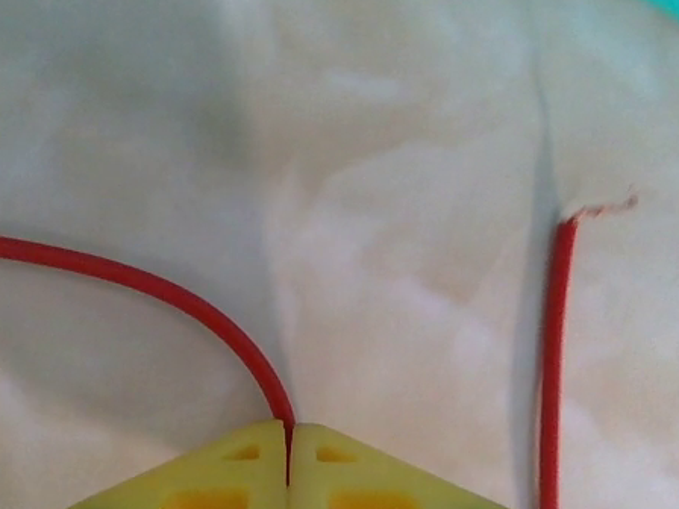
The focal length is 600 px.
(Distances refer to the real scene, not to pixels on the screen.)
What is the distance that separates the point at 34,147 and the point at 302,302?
1.98 inches

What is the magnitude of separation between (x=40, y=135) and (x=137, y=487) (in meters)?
0.056

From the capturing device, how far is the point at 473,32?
0.115 metres

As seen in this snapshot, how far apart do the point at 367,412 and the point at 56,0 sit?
86mm

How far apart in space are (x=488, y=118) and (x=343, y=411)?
6.0cm

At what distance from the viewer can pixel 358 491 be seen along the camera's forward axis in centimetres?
7.2

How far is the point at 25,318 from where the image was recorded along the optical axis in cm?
8.8

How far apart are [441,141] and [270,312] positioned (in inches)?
1.76

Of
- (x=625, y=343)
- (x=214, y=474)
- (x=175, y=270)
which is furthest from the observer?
(x=625, y=343)

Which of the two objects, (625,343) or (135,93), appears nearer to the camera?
(135,93)

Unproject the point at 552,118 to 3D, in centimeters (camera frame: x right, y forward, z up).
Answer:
(4.1, 11.9, 2.6)

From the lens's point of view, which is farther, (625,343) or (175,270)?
(625,343)

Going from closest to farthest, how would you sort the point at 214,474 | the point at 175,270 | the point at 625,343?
the point at 214,474, the point at 175,270, the point at 625,343

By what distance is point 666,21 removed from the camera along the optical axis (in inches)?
5.07

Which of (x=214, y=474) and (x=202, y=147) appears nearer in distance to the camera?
(x=214, y=474)

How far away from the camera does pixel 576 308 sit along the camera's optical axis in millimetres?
117

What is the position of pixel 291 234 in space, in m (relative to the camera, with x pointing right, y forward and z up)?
(-0.008, 0.102, 0.004)

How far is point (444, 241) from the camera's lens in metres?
0.110

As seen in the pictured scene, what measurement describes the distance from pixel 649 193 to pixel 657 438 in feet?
0.157

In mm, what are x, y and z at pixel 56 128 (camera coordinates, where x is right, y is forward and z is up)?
(-45, 91, 20)

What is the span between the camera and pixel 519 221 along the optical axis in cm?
11.5

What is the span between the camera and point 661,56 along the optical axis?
12.8cm

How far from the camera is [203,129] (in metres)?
0.098
